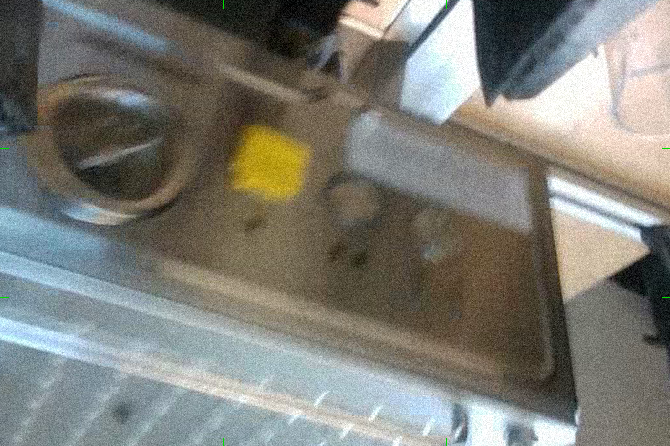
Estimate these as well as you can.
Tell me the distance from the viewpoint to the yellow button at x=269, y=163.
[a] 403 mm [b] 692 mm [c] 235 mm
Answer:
c
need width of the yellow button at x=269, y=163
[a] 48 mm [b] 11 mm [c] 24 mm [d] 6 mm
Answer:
c
